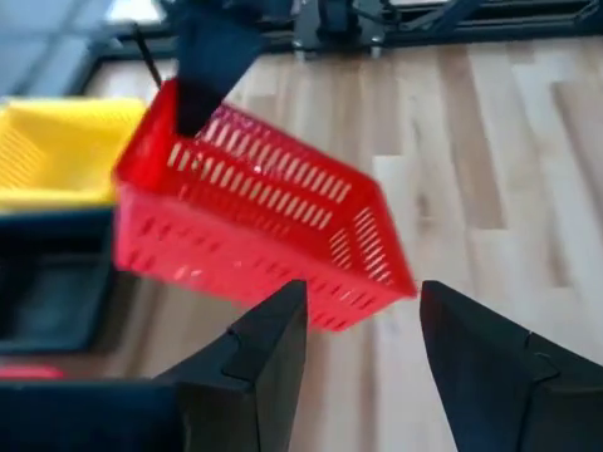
side offset the black basket @ (20, 265) (cm): left by 32.6
